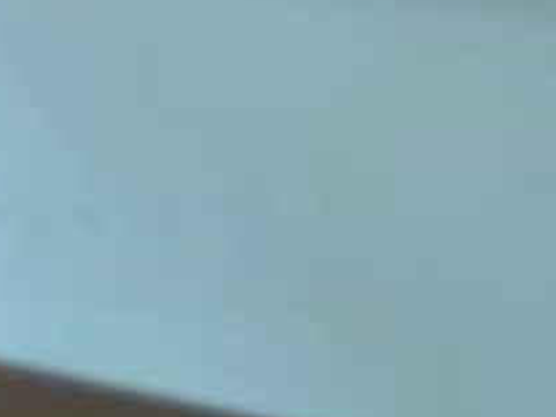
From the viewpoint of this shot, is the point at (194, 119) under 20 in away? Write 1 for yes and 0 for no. 0
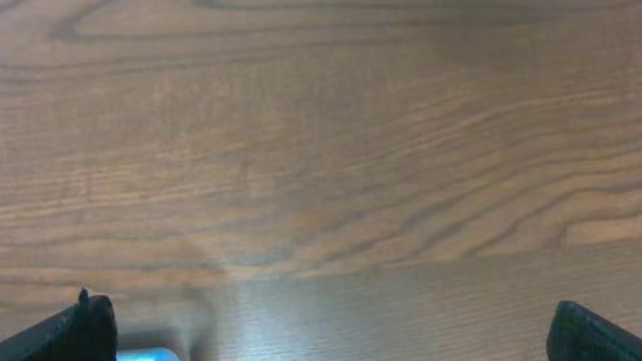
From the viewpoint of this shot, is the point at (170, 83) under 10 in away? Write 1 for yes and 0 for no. 0
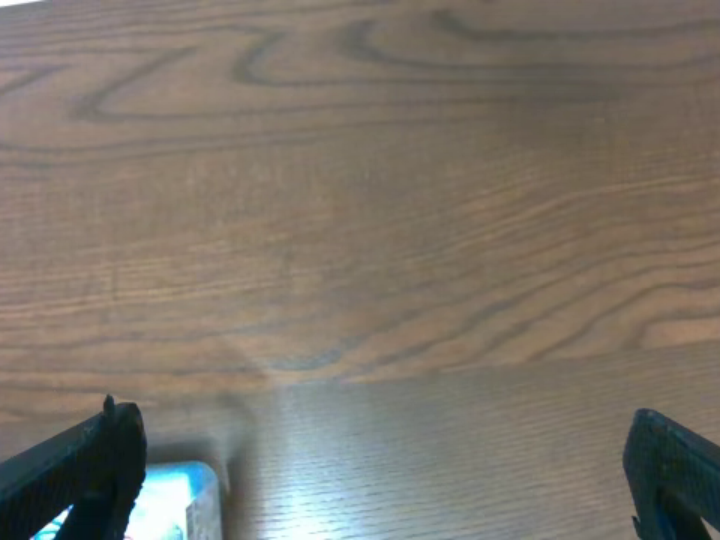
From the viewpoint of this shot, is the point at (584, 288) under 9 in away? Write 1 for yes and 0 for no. 0
